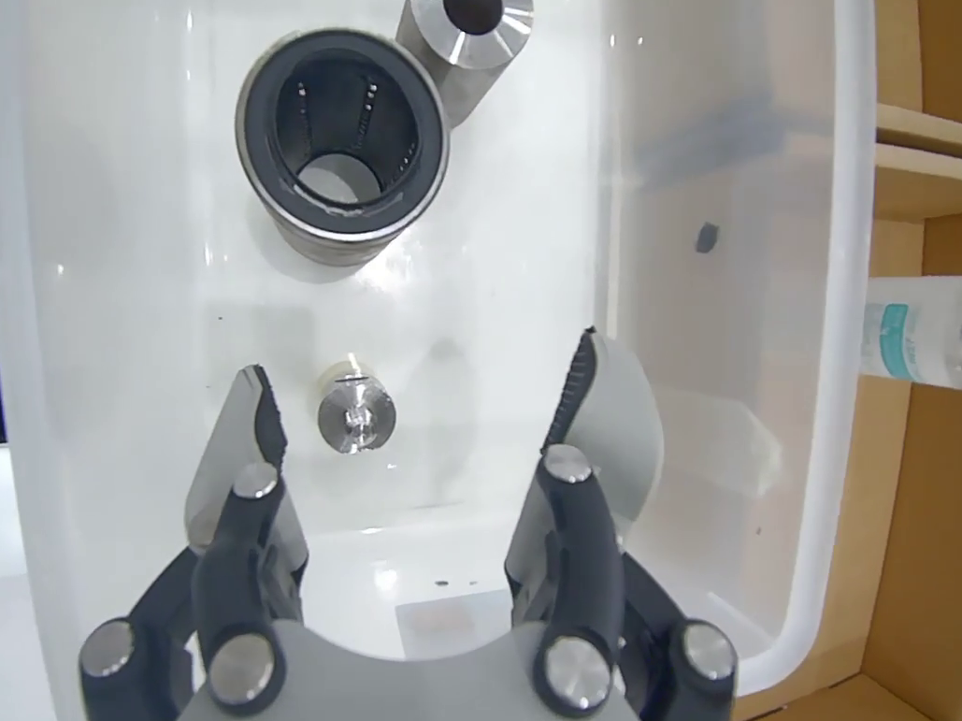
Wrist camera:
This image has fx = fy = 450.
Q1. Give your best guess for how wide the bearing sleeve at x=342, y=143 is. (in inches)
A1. Approx. 2.0 inches.

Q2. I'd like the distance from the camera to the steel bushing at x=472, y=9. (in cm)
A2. Approx. 13.0 centimeters.

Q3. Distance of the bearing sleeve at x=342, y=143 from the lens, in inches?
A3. Approx. 6.2 inches.

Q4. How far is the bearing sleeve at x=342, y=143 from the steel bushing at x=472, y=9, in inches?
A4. Approx. 2.3 inches.

